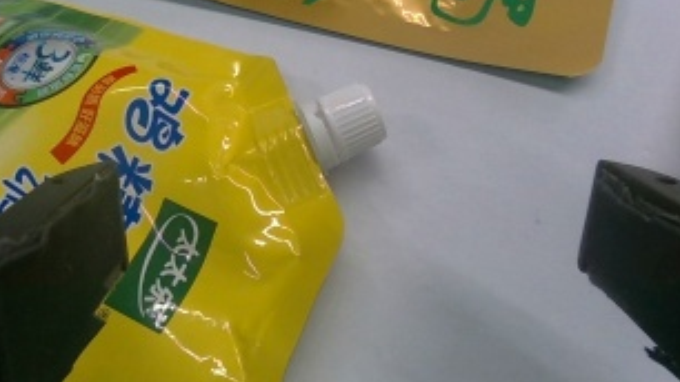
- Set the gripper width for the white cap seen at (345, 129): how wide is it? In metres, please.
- 0.021 m
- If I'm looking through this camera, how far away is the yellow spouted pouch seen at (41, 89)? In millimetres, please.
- 157 mm
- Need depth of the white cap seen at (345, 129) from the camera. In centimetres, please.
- 13.4 cm
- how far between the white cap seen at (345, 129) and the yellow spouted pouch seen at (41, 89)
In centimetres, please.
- 10.1 cm
